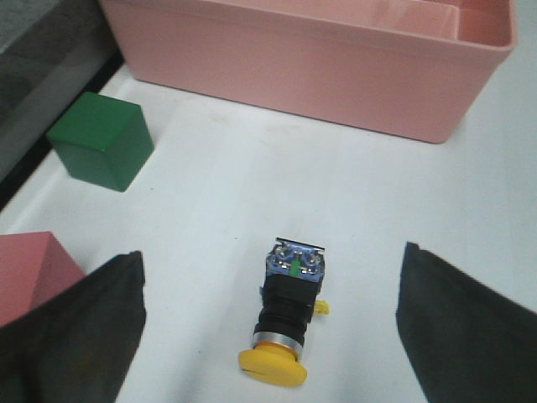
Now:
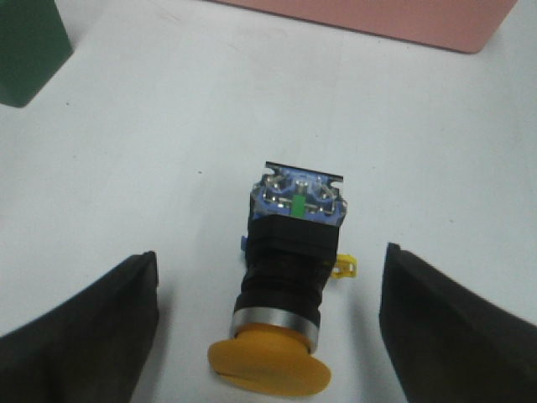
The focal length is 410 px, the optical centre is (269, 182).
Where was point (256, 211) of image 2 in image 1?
[268, 271]
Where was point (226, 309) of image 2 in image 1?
[249, 331]
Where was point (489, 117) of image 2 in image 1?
[445, 196]
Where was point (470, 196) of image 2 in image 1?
hidden
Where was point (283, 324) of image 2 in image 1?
[280, 342]
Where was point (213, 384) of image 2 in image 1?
[241, 376]
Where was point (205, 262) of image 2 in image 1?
[238, 300]
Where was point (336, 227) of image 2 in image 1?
[316, 282]
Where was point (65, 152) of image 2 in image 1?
[152, 223]
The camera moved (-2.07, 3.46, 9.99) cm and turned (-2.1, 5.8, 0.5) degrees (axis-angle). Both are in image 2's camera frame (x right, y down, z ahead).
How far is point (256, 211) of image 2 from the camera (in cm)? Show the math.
In image 1: (268, 271)
Lens distortion: small
Corrected for the turn = (268, 271) rotated by (2.1, -5.8, -0.5) degrees = (227, 256)
Disparity in y = 256 - 211 = 45 px
Pixels from centre = 256 - 182 = 74 px
Depth = (focal length * move down - pixels from centre * move ahead) / disparity = (410 * 3.46 - 74 * 9.99) / 45 = (1418.6 - 739.26) / 45 = 679.34 / 45 = 15.1 cm
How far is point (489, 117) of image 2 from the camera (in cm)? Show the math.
In image 1: (445, 196)
Lens distortion: small
Corrected for the turn = (445, 196) rotated by (2.1, -5.8, -0.5) degrees = (398, 179)
Disparity in x = 398 - 489 = -91 px
Pixels from centre = 398 - 269 = 129 px
Depth = (focal length * move right - pixels from centre * move ahead) / disparity = (410 * (-2.07) - 129 * 9.99) / (-91) = (-848.7 - 1288.71) / (-91) = -2137.41 / (-91) = 23.5 cm
